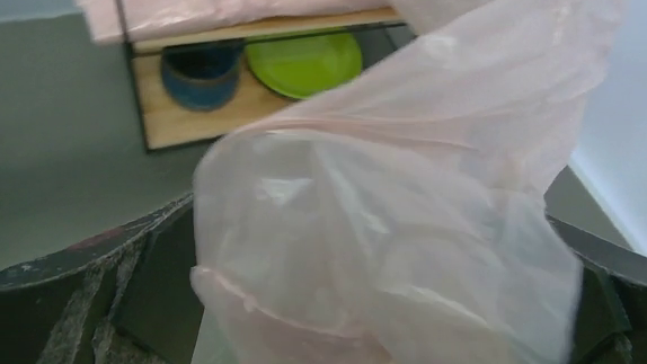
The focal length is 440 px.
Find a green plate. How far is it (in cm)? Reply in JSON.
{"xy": [297, 68], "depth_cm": 56.1}
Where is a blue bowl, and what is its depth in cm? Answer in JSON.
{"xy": [201, 73], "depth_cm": 47.4}
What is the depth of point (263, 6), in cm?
37.5
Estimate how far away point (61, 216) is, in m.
0.417
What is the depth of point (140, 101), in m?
0.488
